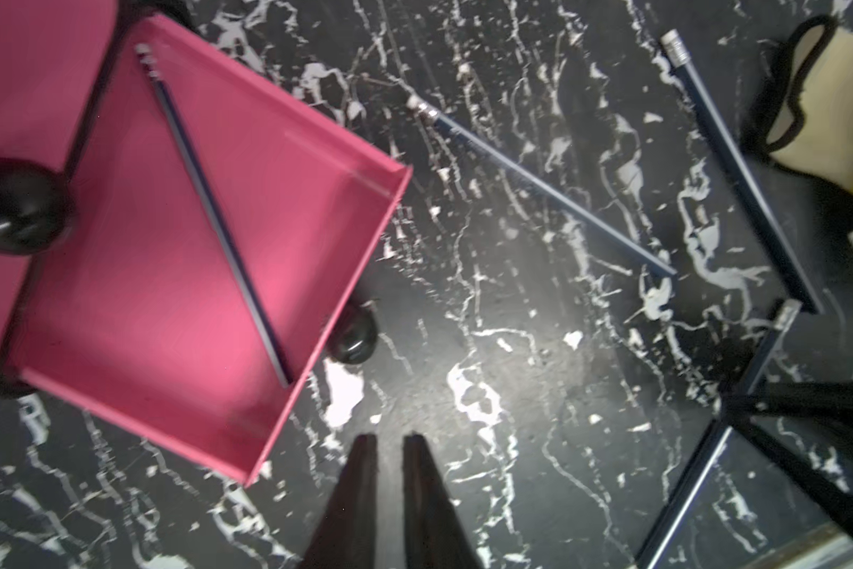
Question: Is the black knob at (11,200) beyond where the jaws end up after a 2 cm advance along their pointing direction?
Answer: Yes.

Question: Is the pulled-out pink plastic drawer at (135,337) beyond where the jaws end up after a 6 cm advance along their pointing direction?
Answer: Yes.

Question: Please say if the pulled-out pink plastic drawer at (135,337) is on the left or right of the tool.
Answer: Should be left.

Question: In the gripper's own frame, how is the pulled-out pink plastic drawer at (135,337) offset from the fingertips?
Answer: Go 14.4 cm to the left, 4.2 cm down and 9.7 cm forward.

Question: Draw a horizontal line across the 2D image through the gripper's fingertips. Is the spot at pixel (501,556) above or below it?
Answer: The spot at pixel (501,556) appears below the gripper's fingertips in the 2D image.

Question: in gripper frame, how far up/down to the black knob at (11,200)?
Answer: For the arm to point straight at the black knob at (11,200), its up/down shift in the gripper's frame is 5.1 cm up.

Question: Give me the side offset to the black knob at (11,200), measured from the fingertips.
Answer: That's 12.0 cm to the left.

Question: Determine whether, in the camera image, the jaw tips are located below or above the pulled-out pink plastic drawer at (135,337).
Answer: In the camera image, the jaw tips are below the pulled-out pink plastic drawer at (135,337).

